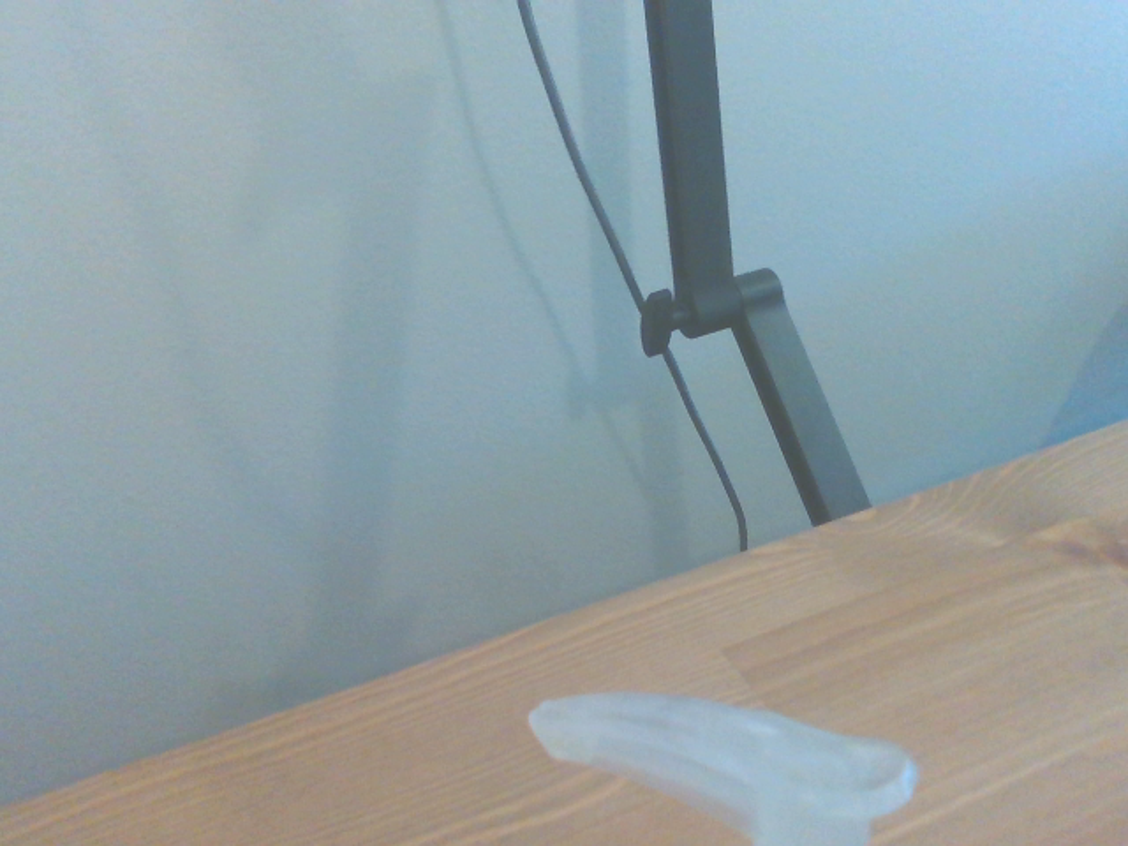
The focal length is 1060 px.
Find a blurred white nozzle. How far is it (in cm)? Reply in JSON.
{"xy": [727, 758], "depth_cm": 33.8}
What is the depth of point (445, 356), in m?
0.68
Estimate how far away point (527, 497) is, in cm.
77.6
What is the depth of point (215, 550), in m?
0.70
